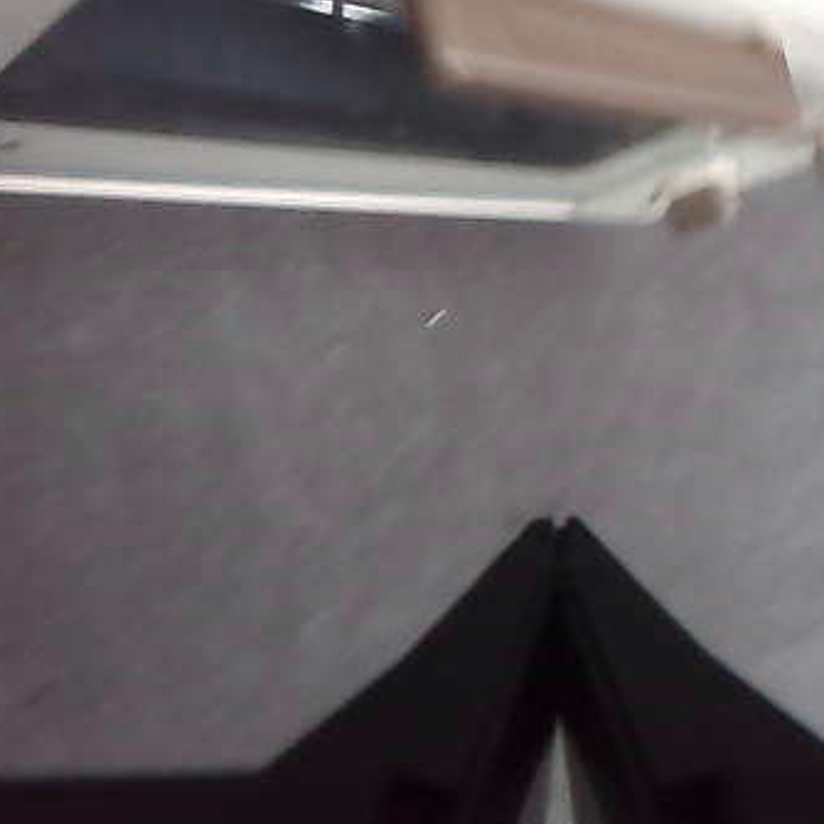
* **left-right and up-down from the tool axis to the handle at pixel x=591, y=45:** right by 0.3 in; up by 1.7 in
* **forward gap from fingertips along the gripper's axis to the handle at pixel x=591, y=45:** 5.9 in
